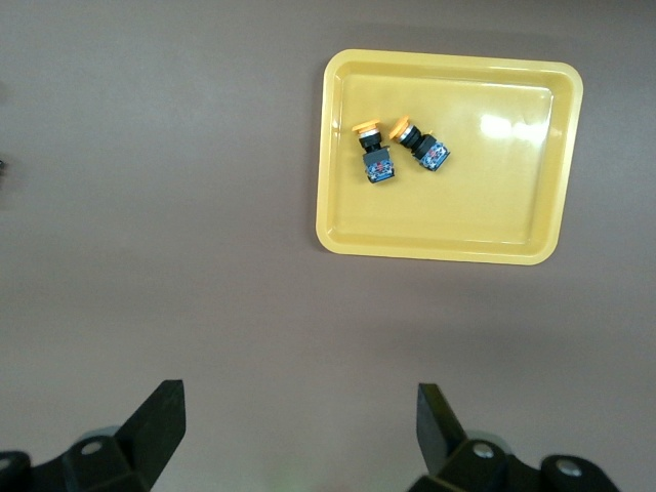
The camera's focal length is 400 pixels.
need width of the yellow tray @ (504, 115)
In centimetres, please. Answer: 33.5
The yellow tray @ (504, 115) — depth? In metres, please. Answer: 0.536
